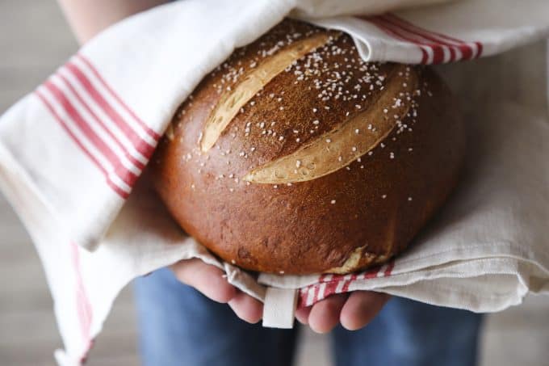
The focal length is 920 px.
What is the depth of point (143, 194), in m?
0.699
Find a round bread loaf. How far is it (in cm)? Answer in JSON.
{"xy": [310, 156], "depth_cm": 59.2}
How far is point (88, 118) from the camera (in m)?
0.662
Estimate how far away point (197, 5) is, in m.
0.652
